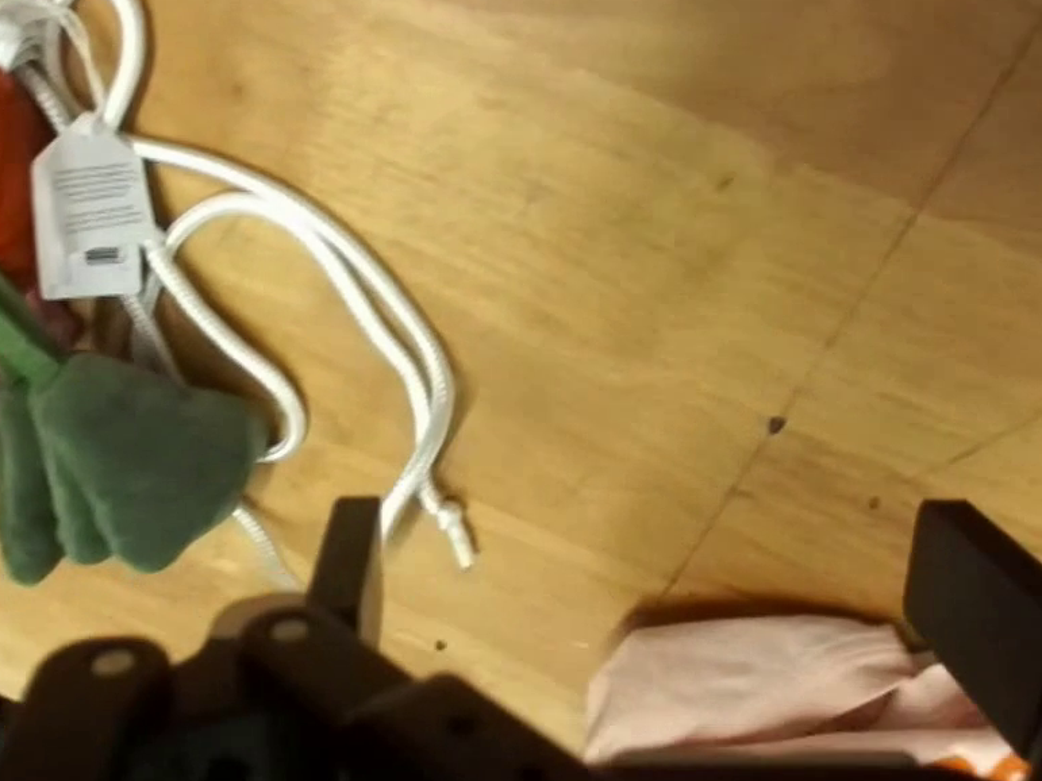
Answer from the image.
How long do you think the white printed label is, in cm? around 5.4 cm
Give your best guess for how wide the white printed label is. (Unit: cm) Somewhere near 3.5 cm.
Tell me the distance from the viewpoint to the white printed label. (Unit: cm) It's about 29.8 cm away.
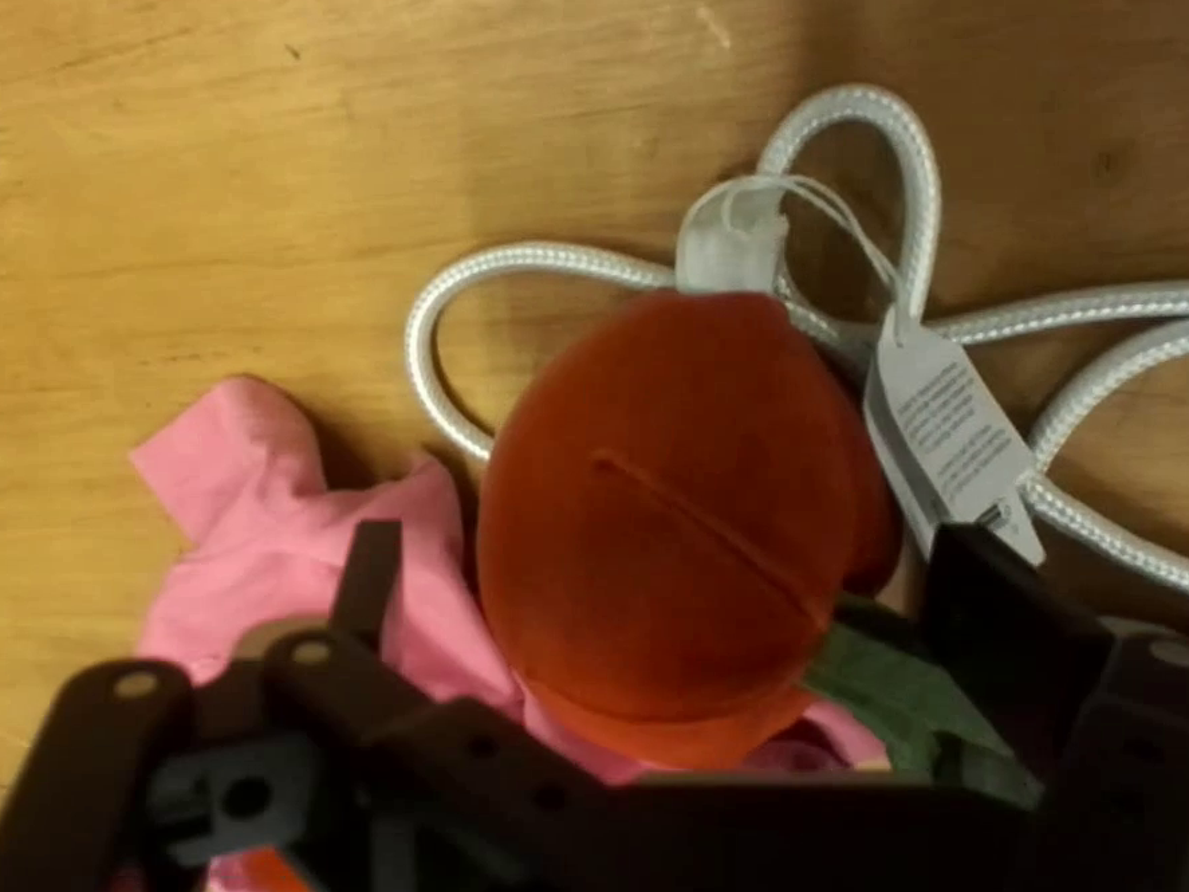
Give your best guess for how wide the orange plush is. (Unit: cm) Somewhere near 7.2 cm.
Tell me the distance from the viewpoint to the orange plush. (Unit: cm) It's about 15.2 cm away.
